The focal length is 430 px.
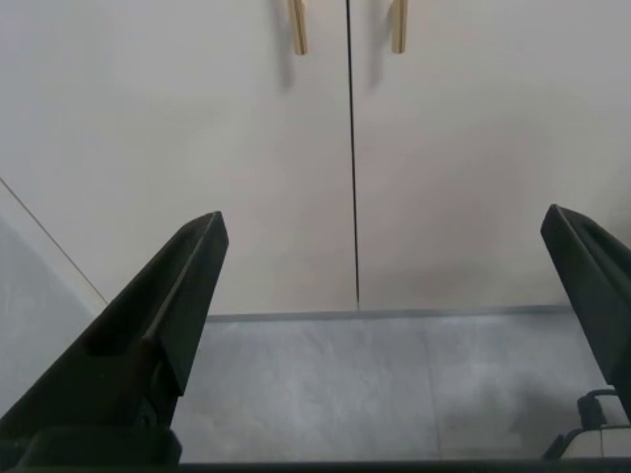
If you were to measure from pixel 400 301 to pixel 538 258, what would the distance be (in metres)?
0.209

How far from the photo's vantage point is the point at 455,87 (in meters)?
0.383

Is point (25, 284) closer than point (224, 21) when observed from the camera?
No

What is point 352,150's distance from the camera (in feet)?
1.457

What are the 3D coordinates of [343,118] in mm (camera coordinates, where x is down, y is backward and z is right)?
(-114, -413, 28)

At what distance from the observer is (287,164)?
1.502ft

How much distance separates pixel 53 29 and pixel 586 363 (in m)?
0.852

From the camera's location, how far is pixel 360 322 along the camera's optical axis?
766 mm

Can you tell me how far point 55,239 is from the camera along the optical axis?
55.4 centimetres

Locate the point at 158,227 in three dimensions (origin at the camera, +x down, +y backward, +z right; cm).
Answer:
(-1.0, -53.5, -18.9)

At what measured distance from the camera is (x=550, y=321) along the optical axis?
744mm

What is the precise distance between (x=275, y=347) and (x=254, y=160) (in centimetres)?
39.5

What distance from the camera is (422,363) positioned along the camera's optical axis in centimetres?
70.7

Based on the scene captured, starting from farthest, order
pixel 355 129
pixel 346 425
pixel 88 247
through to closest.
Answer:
pixel 346 425
pixel 88 247
pixel 355 129

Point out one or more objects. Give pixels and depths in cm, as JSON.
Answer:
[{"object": "cabinet doors", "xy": [463, 157], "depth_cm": 44.3}]

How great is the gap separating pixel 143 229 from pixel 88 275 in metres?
0.137

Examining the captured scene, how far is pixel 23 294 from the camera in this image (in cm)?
56.8

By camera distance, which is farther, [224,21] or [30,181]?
[30,181]
